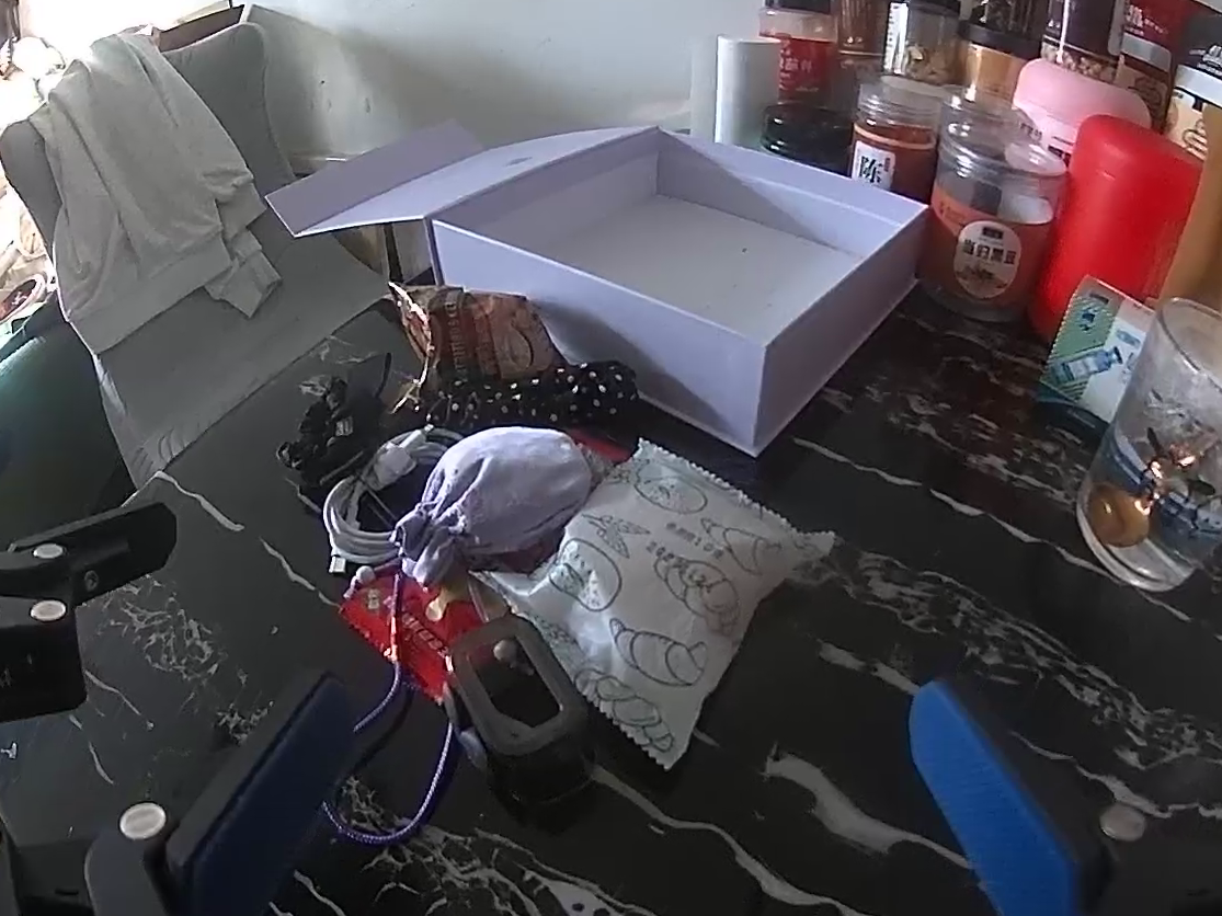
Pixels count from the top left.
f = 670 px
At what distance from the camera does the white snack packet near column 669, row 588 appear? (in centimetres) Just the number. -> 20.5
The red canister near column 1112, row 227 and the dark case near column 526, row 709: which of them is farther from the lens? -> red canister
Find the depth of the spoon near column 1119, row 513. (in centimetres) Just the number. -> 23.7
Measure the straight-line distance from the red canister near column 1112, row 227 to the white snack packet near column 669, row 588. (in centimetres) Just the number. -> 33.1
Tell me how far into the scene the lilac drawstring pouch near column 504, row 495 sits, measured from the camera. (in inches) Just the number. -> 8.9
